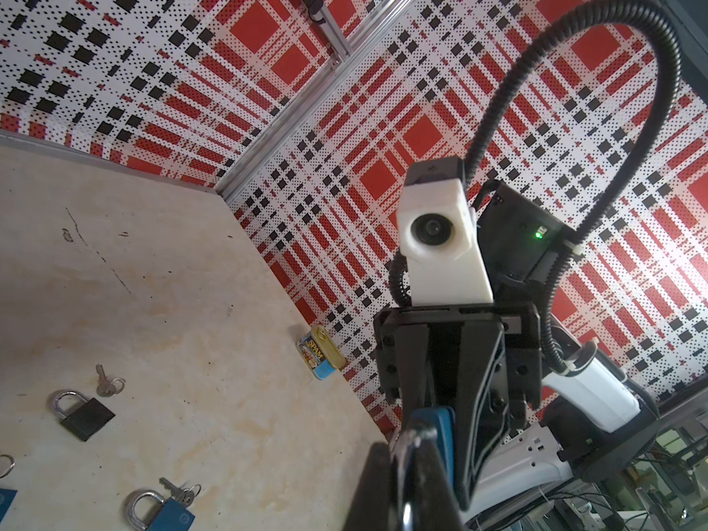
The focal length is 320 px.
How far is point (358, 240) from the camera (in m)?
0.81
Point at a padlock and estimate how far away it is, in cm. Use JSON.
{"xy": [92, 415], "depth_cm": 33.0}
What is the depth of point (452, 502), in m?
0.07
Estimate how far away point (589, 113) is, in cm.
67.5
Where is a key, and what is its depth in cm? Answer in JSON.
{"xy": [184, 496], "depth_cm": 36.0}
